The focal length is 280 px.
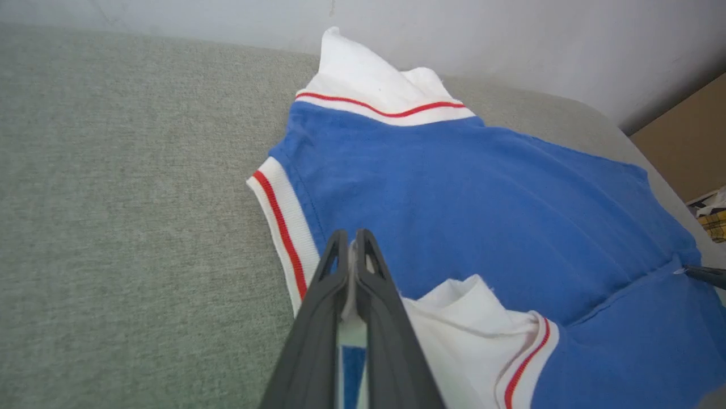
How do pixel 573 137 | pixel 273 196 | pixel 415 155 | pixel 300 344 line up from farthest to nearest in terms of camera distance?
pixel 573 137 → pixel 415 155 → pixel 273 196 → pixel 300 344

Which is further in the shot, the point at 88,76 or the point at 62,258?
the point at 88,76

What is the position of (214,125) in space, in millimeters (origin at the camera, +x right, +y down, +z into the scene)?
(-93, -45, 178)

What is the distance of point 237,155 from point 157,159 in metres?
0.04

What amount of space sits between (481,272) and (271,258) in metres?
0.12

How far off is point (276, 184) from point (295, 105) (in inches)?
2.83

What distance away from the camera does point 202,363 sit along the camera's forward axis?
0.11 m

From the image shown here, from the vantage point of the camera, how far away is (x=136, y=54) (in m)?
0.20

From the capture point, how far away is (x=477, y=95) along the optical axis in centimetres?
33.6

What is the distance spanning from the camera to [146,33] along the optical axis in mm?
323

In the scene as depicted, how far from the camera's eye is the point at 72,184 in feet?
0.43

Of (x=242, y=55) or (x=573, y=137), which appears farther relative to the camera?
(x=573, y=137)

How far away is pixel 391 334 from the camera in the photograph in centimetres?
6.3

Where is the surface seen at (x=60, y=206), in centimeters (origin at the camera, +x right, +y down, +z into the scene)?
(-13.8, 0.4, 12.3)

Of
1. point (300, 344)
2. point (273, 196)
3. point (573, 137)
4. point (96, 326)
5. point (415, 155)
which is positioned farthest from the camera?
point (573, 137)

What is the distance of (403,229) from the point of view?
168 millimetres

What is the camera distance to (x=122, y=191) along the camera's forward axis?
0.14m

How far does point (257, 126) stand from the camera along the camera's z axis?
0.616 ft

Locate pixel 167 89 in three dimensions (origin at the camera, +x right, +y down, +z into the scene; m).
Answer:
(-0.130, -0.073, 0.186)

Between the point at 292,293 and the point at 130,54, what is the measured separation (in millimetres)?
216

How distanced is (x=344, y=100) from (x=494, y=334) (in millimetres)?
186

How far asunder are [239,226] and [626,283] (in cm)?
28.0

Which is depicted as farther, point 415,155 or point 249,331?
point 415,155
